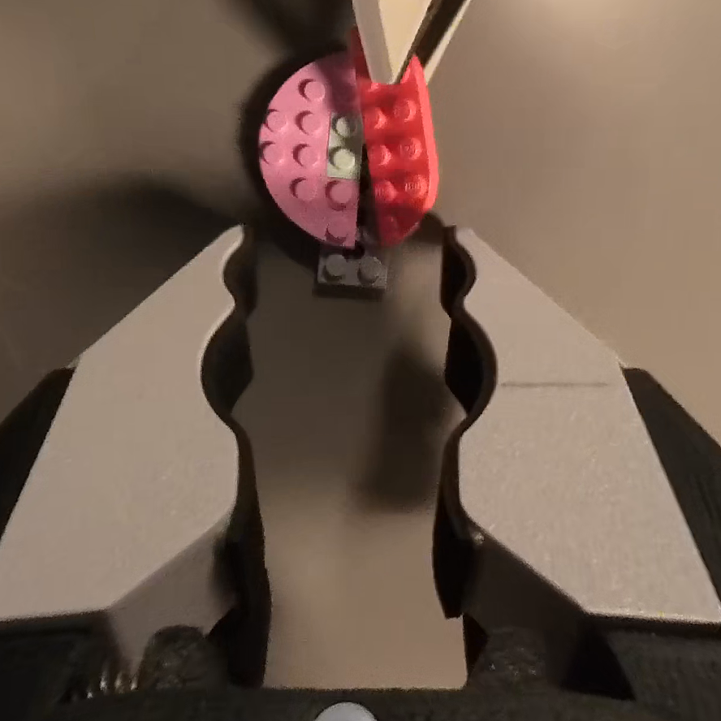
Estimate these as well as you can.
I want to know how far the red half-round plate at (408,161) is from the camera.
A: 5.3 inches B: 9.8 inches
A

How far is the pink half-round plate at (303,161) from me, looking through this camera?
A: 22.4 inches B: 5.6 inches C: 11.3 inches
B

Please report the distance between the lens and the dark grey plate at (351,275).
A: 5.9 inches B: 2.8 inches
A

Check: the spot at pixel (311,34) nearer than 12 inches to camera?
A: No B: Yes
B

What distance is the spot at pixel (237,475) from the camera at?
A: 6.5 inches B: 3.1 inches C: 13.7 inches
B

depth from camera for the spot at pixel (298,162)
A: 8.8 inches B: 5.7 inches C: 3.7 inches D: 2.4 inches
B

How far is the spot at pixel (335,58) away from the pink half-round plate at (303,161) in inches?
1.1 inches.

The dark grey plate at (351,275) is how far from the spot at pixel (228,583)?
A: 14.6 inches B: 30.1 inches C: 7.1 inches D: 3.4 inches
D

